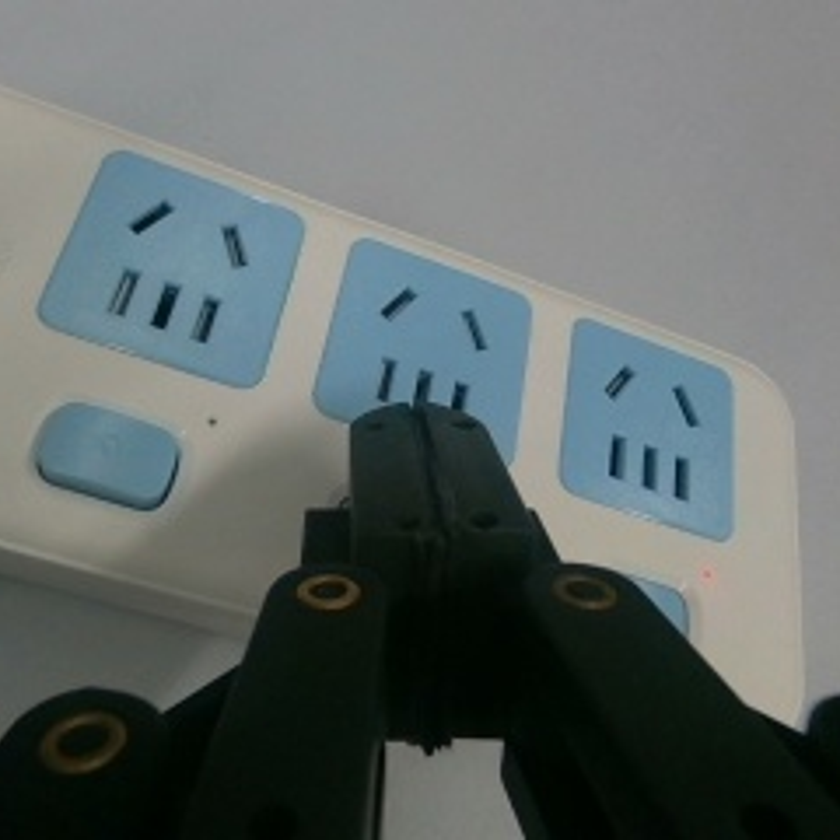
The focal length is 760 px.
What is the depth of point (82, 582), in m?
0.106
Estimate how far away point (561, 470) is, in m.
0.124
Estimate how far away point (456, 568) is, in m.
0.078
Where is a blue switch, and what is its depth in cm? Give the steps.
Position in the image: (106, 460)
Edges: (39, 432), (171, 476)
Size in the image = √((171 - 39)² + (476 - 432)²) = 139 px
Physical size ≈ 1.9 cm
Depth = focal length × physical size / size in the image = 760 × 1.9 / 139 = 10.4 cm
